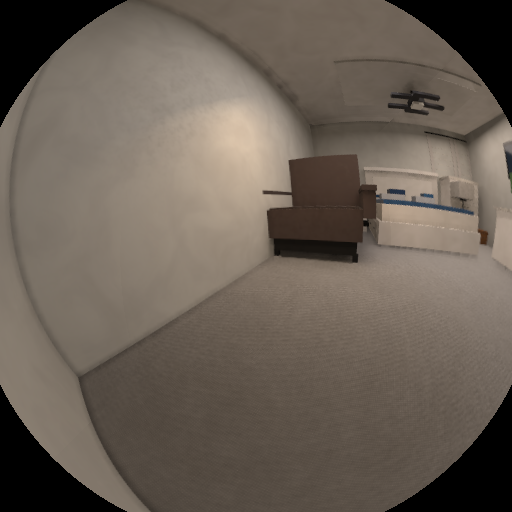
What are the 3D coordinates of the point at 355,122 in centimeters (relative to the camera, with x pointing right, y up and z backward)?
(244.0, 327.3, -283.5)

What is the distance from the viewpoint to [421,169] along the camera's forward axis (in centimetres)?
234.3

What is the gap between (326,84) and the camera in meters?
1.65

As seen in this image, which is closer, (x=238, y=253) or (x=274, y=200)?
(x=238, y=253)

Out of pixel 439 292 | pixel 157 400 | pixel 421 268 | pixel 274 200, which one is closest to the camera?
pixel 157 400

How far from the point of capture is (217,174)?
1155 millimetres

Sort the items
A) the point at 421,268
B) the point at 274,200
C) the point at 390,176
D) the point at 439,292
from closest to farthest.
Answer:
1. the point at 439,292
2. the point at 421,268
3. the point at 274,200
4. the point at 390,176

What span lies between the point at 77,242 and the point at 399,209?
3024 millimetres

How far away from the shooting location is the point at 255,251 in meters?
1.69

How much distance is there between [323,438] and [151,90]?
1.75 m

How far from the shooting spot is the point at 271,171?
1.85 meters

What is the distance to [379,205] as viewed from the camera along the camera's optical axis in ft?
6.66

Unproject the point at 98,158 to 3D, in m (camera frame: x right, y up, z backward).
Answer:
(-0.726, 0.449, -0.465)

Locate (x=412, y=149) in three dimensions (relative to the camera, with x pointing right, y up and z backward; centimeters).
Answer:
(369.3, 251.3, -229.7)

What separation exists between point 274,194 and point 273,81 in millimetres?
2035

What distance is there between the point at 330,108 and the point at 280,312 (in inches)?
157.53

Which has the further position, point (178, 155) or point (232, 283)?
point (232, 283)

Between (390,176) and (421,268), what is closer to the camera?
(421,268)

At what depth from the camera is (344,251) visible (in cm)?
152.8

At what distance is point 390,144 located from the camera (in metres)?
2.59

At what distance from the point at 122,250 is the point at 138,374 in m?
0.58

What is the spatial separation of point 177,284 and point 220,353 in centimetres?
49.9

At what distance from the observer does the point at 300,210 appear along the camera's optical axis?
1.62 meters
